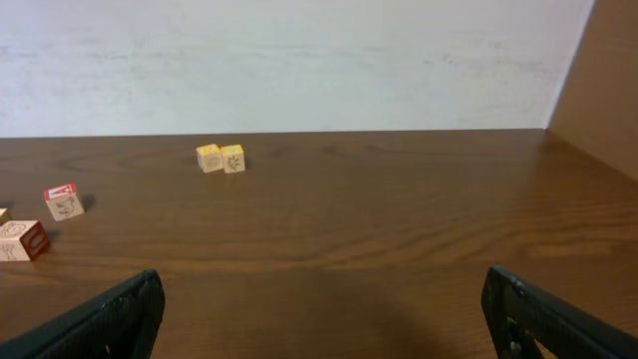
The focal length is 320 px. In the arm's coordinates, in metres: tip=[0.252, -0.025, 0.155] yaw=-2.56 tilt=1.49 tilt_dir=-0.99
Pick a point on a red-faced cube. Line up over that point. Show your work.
Red-faced cube: at (23, 234)
Going straight down, the gripper lands: below the image
Error right in the image ≈ -0.285 m
Error up in the image ≈ 0.175 m
Image right, in the arm's axes = (cos(yaw), sin(yaw)) = (cos(-2.56), sin(-2.56)) = (-0.836, -0.549)
Image up, in the arm's axes = (-sin(yaw), cos(yaw)) = (0.549, -0.836)
Move = error right × image right + error up × image up = -0.285 × (-0.836, -0.549) + 0.175 × (0.549, -0.836) = (0.334, 0.010) m
Target = tip + move = (0.252, -0.025) + (0.334, 0.010) = (0.586, -0.015) m
Length of the move = √(0.334² + 0.010²) = 0.334 m
Lined up before the move (within 0.02 m)? 0.334 ≥ 0.02, so no
